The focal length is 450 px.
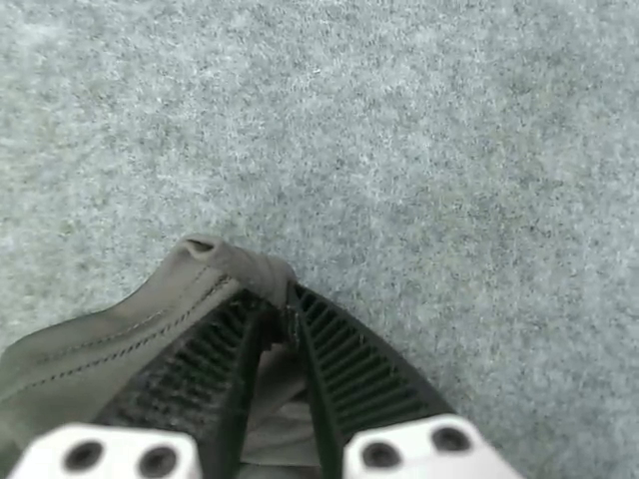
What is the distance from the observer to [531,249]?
0.544ft

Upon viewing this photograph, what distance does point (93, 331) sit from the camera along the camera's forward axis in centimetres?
14.2

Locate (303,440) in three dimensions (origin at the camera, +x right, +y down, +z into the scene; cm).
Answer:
(-0.3, 6.5, 14.2)

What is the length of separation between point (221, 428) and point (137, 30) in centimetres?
14.2

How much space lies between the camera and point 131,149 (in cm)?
15.9

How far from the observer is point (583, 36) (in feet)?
0.56

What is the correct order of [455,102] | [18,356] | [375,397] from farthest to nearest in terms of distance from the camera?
[455,102] → [18,356] → [375,397]

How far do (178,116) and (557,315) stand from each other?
15.3 cm

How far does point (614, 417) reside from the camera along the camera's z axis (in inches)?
6.34

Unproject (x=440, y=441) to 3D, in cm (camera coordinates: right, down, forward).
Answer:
(2.2, 3.6, 7.9)

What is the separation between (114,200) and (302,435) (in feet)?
0.33

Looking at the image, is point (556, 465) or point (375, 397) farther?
point (556, 465)

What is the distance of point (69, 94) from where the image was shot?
6.31 inches

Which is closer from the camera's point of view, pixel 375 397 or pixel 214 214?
pixel 375 397

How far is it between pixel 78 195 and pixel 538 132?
16.6 centimetres

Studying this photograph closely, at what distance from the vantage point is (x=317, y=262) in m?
0.16

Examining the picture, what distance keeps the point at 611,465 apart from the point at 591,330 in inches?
1.87

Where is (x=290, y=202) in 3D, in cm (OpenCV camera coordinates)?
(-0.8, -1.1, 16.0)

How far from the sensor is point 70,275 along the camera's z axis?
15.4 centimetres

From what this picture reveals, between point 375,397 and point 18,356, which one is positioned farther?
point 18,356

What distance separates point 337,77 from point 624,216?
11.8 centimetres

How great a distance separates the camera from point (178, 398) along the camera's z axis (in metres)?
0.09

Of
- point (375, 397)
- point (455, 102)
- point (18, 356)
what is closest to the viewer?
point (375, 397)
